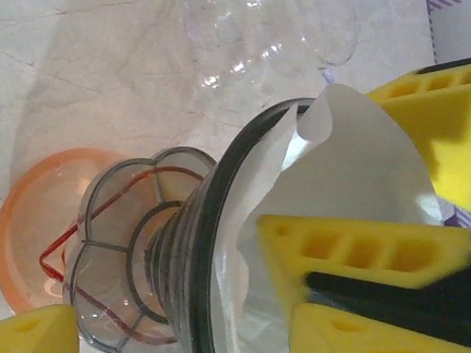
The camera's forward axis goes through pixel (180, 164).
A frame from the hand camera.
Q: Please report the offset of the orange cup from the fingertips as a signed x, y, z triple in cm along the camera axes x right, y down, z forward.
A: (-8.4, 0.5, 13.3)
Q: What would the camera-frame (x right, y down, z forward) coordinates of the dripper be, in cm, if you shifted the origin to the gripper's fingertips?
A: (-1.0, -0.1, 5.9)
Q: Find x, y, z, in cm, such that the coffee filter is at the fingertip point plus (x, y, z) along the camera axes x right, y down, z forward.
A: (4.9, -3.5, 3.3)
